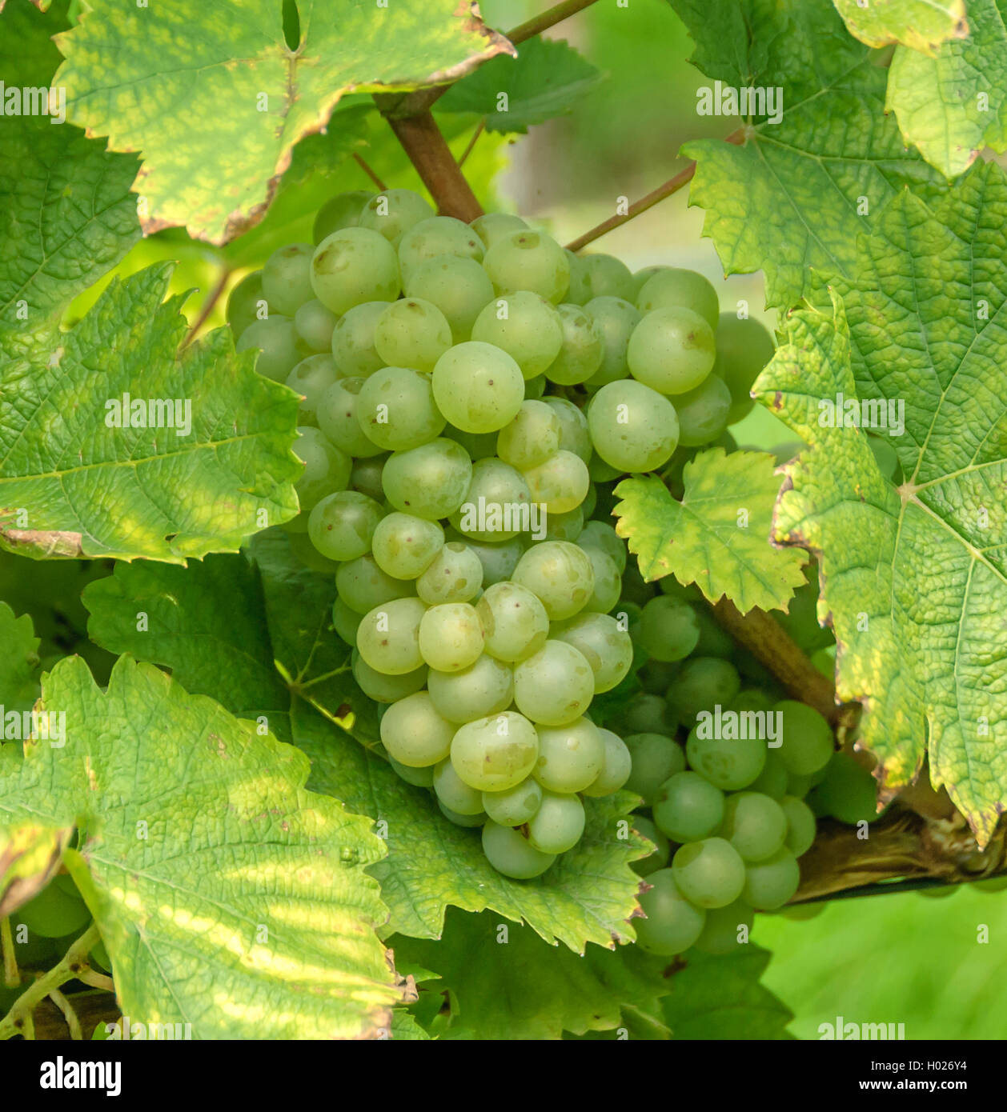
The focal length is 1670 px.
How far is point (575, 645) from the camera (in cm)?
32.4
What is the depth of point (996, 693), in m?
0.317
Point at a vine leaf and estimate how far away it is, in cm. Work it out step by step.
Pixel: (343, 760)
Edge pixels: (116, 568), (610, 942)
Apparent size = √((610 - 116)² + (942 - 568)²) = 620 px
Real size ≈ 12.4 cm
Depth = focal length × real size / apparent size = 1670 × 12.4 / 620 = 33.4 cm
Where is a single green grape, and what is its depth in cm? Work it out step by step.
Pixel: (671, 350)
Edge pixels: (633, 377), (707, 324)
Apparent size = √((707 - 633)² + (377 - 324)²) = 91 px
Real size ≈ 1.8 cm
Depth = focal length × real size / apparent size = 1670 × 1.8 / 91 = 33.0 cm
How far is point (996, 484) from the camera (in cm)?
32.8
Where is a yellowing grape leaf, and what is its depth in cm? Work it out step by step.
Pixel: (713, 530)
Edge pixels: (619, 484), (802, 575)
Apparent size = √((802 - 619)² + (575 - 484)²) = 204 px
Real size ≈ 4.0 cm
Depth = focal length × real size / apparent size = 1670 × 4.0 / 204 = 32.7 cm
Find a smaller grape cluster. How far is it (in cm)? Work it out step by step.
Pixel: (721, 773)
Edge pixels: (695, 590), (741, 940)
Apparent size = √((741 - 695)² + (940 - 590)²) = 353 px
Real size ≈ 7.5 cm
Depth = focal length × real size / apparent size = 1670 × 7.5 / 353 = 35.5 cm
